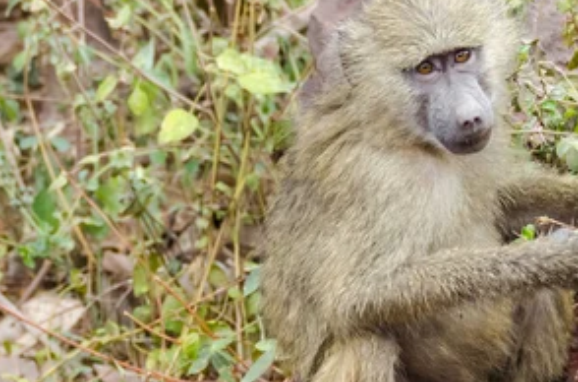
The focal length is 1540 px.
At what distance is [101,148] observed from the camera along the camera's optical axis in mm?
5613

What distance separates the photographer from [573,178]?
3.84m

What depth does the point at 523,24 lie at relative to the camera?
175 inches

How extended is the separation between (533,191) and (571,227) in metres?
0.29

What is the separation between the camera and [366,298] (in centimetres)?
356

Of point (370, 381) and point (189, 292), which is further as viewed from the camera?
point (189, 292)

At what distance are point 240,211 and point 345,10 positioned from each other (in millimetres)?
740

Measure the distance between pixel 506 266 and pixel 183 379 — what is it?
5.32ft

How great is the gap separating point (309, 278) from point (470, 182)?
46 centimetres

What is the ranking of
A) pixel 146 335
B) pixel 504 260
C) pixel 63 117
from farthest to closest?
1. pixel 63 117
2. pixel 146 335
3. pixel 504 260

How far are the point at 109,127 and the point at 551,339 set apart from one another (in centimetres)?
238

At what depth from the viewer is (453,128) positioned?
3.61m

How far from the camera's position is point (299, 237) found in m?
3.85

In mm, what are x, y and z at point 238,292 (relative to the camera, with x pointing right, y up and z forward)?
(-156, -315, 4813)

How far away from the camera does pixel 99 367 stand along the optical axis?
16.8ft

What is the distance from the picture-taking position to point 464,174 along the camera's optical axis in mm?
3778

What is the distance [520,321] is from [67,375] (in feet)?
6.27

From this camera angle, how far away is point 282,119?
16.3ft

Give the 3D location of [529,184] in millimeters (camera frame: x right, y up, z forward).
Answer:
(610, 17, 3872)

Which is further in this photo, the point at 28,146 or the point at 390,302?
the point at 28,146

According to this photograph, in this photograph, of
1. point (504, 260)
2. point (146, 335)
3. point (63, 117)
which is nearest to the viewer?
point (504, 260)

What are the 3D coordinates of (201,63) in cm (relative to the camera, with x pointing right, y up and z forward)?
(-28, 41, 498)

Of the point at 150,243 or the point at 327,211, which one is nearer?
the point at 327,211
